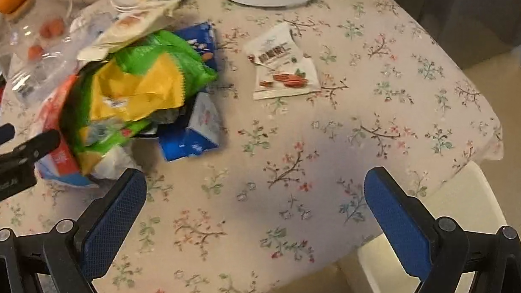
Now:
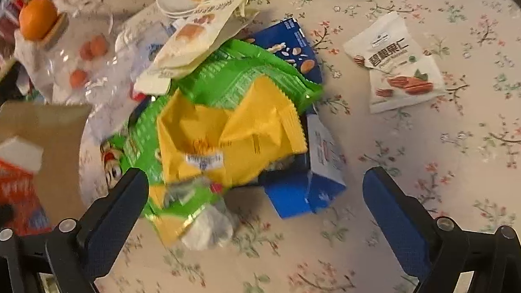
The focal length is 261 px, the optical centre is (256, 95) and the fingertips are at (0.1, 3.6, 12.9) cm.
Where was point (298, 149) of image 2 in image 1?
[177, 105]
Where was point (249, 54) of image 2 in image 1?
[174, 43]
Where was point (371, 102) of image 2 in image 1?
[255, 90]
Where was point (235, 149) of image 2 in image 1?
[137, 98]
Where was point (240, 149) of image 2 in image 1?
[141, 99]
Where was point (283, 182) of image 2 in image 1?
[170, 134]
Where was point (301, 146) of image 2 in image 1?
[179, 102]
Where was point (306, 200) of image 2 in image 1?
[182, 146]
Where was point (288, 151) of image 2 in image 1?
[171, 105]
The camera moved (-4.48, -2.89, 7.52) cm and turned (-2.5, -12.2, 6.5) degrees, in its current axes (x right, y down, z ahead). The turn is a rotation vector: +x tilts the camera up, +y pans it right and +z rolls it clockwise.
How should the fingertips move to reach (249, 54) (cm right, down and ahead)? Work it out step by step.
Same point in image 1: (174, 43)
Lens distortion: too large to triangulate
Estimated depth ≈ 24.7 cm
Right of the camera = (x - centre x) * depth / focal length = (249 - 256) * 24.7 / 261 = -0.7 cm
Down from the camera = (y - centre y) * depth / focal length = (54 - 95) * 24.7 / 261 = -3.9 cm
Offset = (right, down, depth) - fingertips = (-0.7, -3.9, 24.7) - (0.1, 3.6, 12.9) = (-0.8, -7.5, 11.8) cm
Would closing now pinch that exact spot? no
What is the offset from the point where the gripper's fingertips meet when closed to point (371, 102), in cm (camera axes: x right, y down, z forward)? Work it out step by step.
Same point in image 1: (255, 90)
Lens distortion: too large to triangulate
Estimated depth ≈ 22.6 cm
Right of the camera ≈ 10.7 cm
Down from the camera ≈ 0.7 cm
Offset = (right, down, depth) - fingertips = (10.7, 0.7, 22.6) - (0.1, 3.6, 12.9) = (10.6, -2.9, 9.7) cm
Would closing now pinch that exact spot? no
